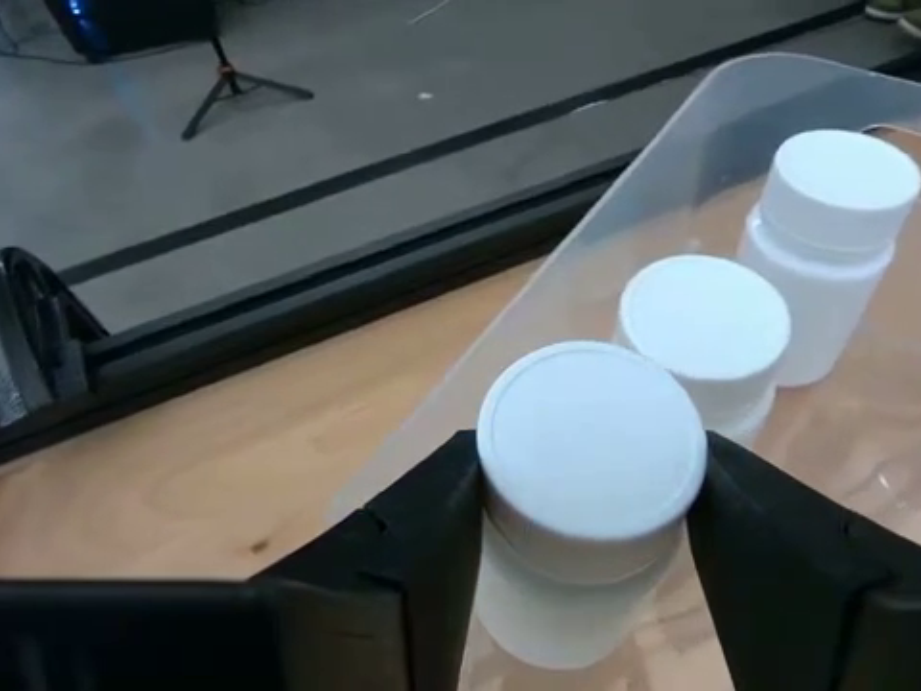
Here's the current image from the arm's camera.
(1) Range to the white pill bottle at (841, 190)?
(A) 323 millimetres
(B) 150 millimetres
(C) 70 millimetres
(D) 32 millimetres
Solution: B
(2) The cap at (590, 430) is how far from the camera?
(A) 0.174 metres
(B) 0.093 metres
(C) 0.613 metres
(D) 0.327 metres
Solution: B
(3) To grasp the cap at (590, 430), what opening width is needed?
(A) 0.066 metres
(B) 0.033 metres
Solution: B
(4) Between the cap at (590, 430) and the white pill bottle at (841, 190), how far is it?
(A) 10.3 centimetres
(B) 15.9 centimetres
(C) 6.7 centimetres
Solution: A
